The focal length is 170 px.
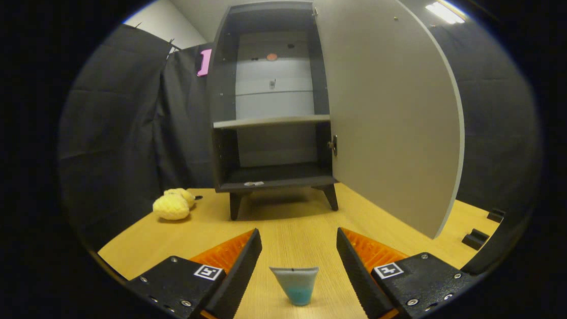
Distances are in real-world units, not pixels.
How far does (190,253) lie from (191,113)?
948mm

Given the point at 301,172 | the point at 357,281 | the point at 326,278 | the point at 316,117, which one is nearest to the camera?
the point at 357,281

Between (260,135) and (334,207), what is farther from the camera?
(260,135)

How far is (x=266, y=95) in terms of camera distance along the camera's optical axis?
2.184ft

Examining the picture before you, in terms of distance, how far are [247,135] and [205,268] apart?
0.642 m

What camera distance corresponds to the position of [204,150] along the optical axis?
0.930 meters

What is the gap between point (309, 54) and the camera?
0.620 m

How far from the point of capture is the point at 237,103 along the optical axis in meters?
0.666

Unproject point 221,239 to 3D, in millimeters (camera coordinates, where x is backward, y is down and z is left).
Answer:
(-370, 239, 170)

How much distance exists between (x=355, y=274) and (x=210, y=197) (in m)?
0.719

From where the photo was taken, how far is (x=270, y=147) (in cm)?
68.2

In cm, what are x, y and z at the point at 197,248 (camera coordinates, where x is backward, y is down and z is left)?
(-32.1, 25.2, 22.5)

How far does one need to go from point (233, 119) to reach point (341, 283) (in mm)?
678

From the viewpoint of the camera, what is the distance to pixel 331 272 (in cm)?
23.0

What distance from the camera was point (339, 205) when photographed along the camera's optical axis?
0.522m

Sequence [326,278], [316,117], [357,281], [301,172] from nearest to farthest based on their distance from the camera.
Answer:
[357,281] → [326,278] → [316,117] → [301,172]

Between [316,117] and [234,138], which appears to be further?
[234,138]

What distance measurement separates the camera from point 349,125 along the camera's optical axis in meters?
0.350

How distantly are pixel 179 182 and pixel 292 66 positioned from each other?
0.987m

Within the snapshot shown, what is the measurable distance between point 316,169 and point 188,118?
2.888 ft

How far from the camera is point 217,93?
17.94 inches

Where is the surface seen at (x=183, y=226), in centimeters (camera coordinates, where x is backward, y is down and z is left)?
(-42.4, 24.1, 32.7)
